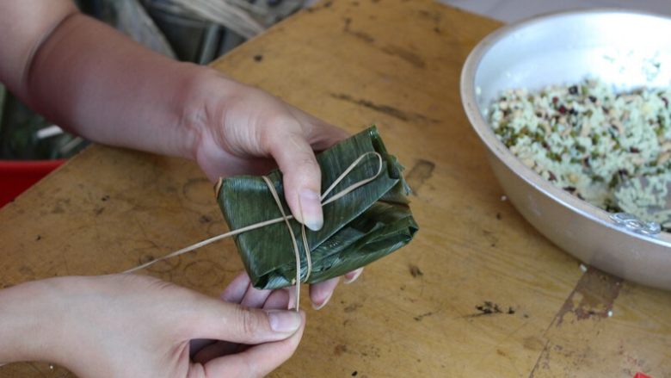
depth from camera for the bamboo leaf wrapped parcel at pixel (x=342, y=216)
Tell me briefly. That's 615 millimeters.
depth from camera for pixel (x=20, y=206)
Tell me briefly. That's 714 millimeters.
depth from camera for pixel (x=329, y=104)
Tell me briefly. That's 844 millimeters.
depth from camera for pixel (x=303, y=214)
Tell me briefly. That's 604 millimeters.
depth from camera for pixel (x=507, y=305)
Tell me briefly. That's 688 millimeters.
Tell me how far it is between pixel (x=20, y=206) and the bamboo leaf wrapped parcel at pixel (x=342, y=216). Tell me briefly. Just about 249 millimeters.
